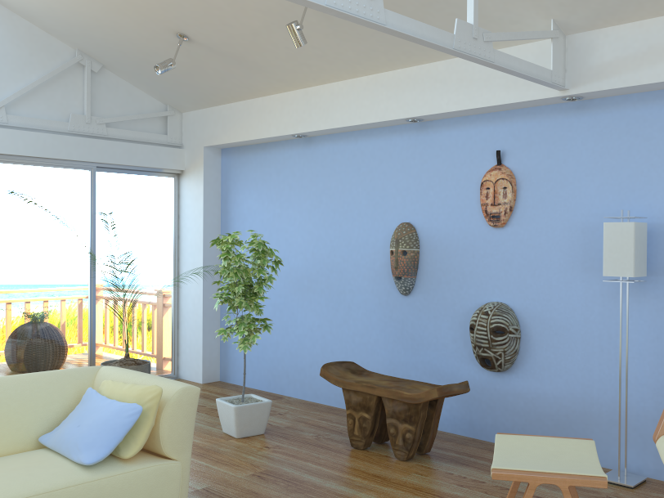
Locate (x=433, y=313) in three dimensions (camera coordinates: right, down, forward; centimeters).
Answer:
(73, 46, 514)

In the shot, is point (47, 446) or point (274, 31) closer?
point (47, 446)

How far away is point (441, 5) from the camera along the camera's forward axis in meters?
4.27

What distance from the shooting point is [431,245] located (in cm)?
516

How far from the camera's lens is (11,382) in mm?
3590

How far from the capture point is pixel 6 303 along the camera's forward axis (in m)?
5.88

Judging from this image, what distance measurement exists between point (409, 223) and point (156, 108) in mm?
2940

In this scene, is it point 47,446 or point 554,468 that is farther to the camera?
point 47,446

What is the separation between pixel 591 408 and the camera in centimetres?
431

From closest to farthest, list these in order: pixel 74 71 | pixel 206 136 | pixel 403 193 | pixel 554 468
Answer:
pixel 554 468 < pixel 403 193 < pixel 74 71 < pixel 206 136

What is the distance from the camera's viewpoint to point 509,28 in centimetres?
430

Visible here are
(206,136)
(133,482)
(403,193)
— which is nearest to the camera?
(133,482)

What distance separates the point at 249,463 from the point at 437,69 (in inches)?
111

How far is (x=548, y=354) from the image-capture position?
4515 millimetres

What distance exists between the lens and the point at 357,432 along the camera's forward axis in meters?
4.64

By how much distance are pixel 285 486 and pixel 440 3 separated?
9.49 feet

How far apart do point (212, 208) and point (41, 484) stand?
13.4 ft

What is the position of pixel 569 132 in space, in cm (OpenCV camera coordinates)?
(146, -71, 441)

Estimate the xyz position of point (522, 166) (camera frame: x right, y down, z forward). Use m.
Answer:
(1.23, -0.53, 4.64)

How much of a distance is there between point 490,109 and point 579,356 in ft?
5.47

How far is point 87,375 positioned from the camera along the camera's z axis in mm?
3852

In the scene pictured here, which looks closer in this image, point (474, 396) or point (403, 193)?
point (474, 396)

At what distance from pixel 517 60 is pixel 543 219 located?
113 centimetres
